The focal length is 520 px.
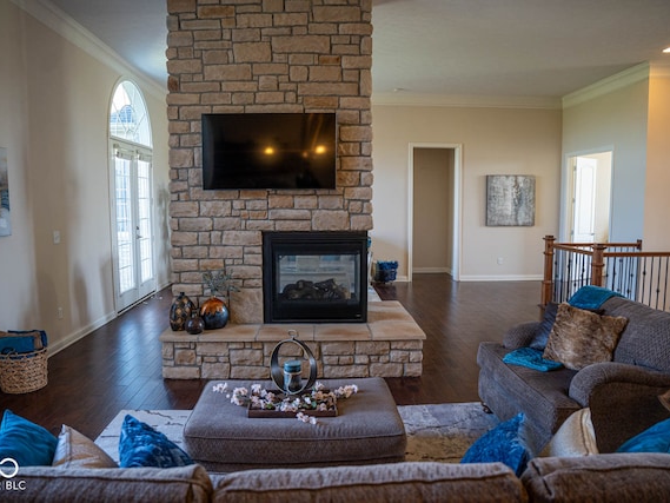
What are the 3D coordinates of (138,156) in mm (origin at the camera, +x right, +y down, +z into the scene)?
(-2745, -1331, 7204)

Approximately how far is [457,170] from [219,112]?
5.55m

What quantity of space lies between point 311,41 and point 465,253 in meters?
5.66

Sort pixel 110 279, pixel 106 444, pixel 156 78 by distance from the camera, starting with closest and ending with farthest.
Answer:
pixel 106 444, pixel 110 279, pixel 156 78

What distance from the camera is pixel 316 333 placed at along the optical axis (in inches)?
167

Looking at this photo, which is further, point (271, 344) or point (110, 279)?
point (110, 279)

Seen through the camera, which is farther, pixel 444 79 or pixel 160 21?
pixel 444 79

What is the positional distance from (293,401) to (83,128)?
4286mm

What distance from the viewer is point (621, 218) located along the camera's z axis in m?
7.40

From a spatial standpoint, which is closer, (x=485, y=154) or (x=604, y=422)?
(x=604, y=422)

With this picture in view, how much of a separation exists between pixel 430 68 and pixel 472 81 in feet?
3.65

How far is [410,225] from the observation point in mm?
8782

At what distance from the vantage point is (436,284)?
8.65m

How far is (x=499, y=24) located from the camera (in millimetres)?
5268

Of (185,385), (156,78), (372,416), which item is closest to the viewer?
(372,416)

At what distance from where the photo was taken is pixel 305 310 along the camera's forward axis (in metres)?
4.55

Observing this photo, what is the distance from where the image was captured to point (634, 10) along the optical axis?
4.88 metres

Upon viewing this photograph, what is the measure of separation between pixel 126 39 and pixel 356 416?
5.00 meters

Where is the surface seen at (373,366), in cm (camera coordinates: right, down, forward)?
(32, 94, 425)

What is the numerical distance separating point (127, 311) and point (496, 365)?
501cm

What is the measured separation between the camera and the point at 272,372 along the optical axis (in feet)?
8.89

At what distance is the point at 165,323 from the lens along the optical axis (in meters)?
6.08

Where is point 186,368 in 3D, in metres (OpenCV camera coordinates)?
(-1.21, 0.95, 4.22)
